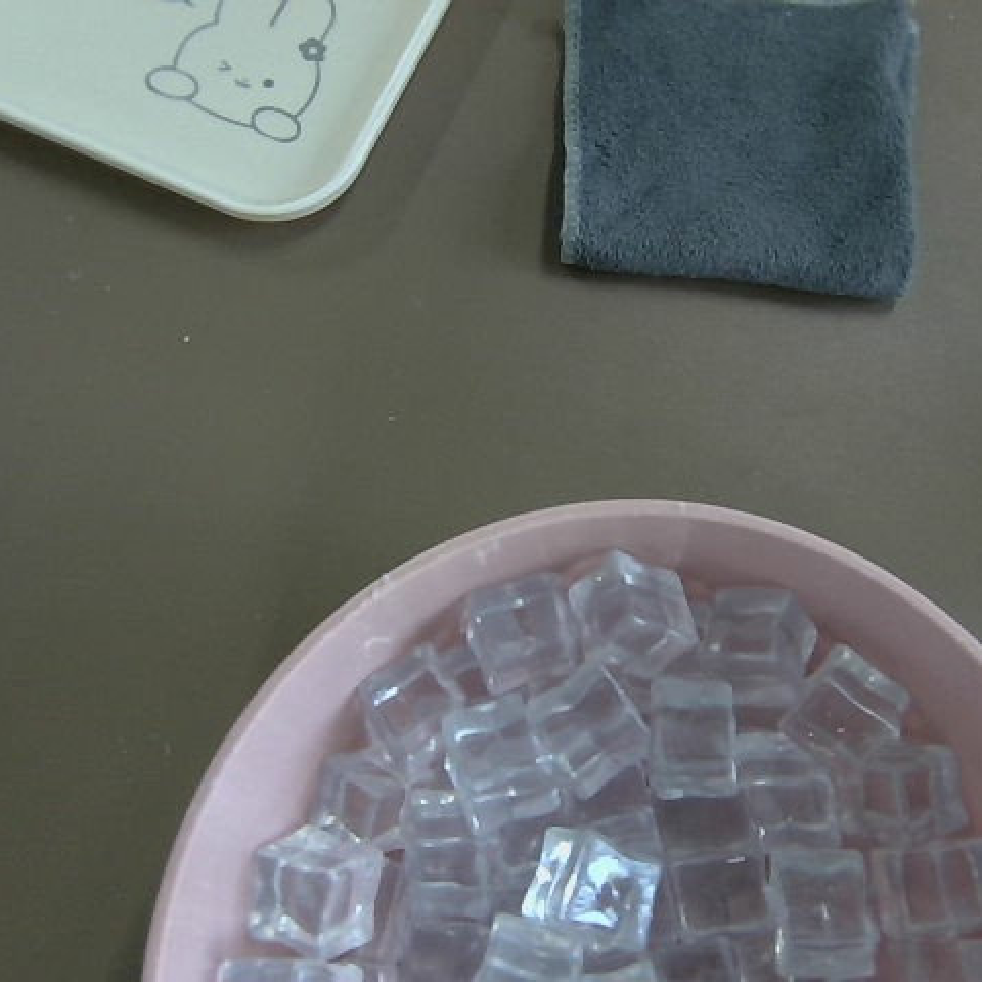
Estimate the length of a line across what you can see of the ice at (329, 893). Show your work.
Real span ≈ 2.8 cm
Endpoints: (256, 883), (373, 900)
Apparent span = √((373 - 256)² + (900 - 883)²) = 118 px
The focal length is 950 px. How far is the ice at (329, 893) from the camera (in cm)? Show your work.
Distance from the camera = focal length × real span / apparent span = 950 × 2.8 / 118 = 22.5 cm
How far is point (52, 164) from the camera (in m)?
0.337
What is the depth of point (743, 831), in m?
0.234
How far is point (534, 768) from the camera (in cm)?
22.9
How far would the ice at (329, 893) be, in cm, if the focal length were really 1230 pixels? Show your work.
Distance from the camera = focal length × real span / apparent span = 1230 × 2.8 / 118 = 29.2 cm
